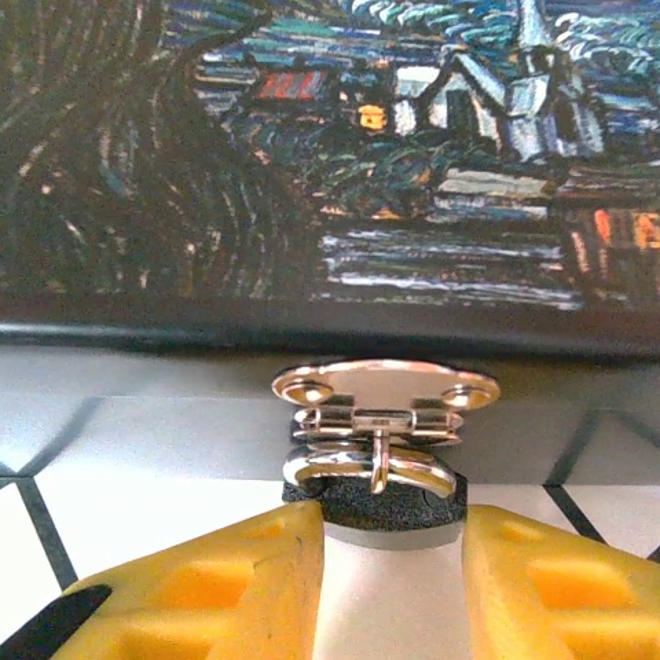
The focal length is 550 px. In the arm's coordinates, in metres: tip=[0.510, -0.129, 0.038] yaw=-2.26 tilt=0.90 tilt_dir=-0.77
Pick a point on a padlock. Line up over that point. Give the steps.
Padlock: pixel (376, 505)
Going straight down, the gripper lands at: (384, 536)
Error right in the picture ≈ -0.002 m
Error up in the picture ≈ 0.005 m
Picture right, in the arm's axes = (cos(yaw), sin(yaw)) = (cos(-2.26), sin(-2.26)) = (-0.636, -0.772)
Picture up, in the arm's axes = (-sin(yaw), cos(yaw)) = (0.772, -0.636)
Move = error right × picture right + error up × picture up = -0.002 × (-0.636, -0.772) + 0.005 × (0.772, -0.636) = (0.005, -0.002) m
New position = tip + move = (0.510, -0.129) + (0.005, -0.002) = (0.515, -0.131) m
Distance to move = √(0.005² + (-0.002)²) = 0.005 m
Already lined up (within 0.02 m)? 0.005 < 0.02, so yes
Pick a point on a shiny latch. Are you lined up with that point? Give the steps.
Shiny latch: pixel (384, 410)
Going straight down, the gripper lands at: (384, 536)
Error right in the picture ≈ -0.003 m
Error up in the picture ≈ 0.014 m
Picture right, in the arm's axes = (cos(yaw), sin(yaw)) = (cos(-2.26), sin(-2.26)) = (-0.636, -0.772)
Picture up, in the arm's axes = (-sin(yaw), cos(yaw)) = (0.772, -0.636)
Move = error right × picture right + error up × picture up = -0.003 × (-0.636, -0.772) + 0.014 × (0.772, -0.636) = (0.013, -0.007) m
New position = tip + move = (0.510, -0.129) + (0.013, -0.007) = (0.523, -0.136) m
Distance to move = √(0.013² + (-0.007)²) = 0.015 m
Lined up (within 0.02 m)? 0.015 < 0.02, so yes
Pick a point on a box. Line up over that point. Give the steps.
Box: pixel (400, 153)
Going straight down, the gripper lands at: (384, 536)
Error right in the picture ≈ -0.004 m
Error up in the picture ≈ 0.044 m
Picture right, in the arm's axes = (cos(yaw), sin(yaw)) = (cos(-2.26), sin(-2.26)) = (-0.636, -0.772)
Picture up, in the arm's axes = (-sin(yaw), cos(yaw)) = (0.772, -0.636)
Move = error right × picture right + error up × picture up = -0.004 × (-0.636, -0.772) + 0.044 × (0.772, -0.636) = (0.037, -0.025) m
New position = tip + move = (0.510, -0.129) + (0.037, -0.025) = (0.547, -0.154) m
Distance to move = √(0.037² + (-0.025)²) = 0.045 m
Already lined up (within 0.02 m)? 0.045 ≥ 0.02, so no
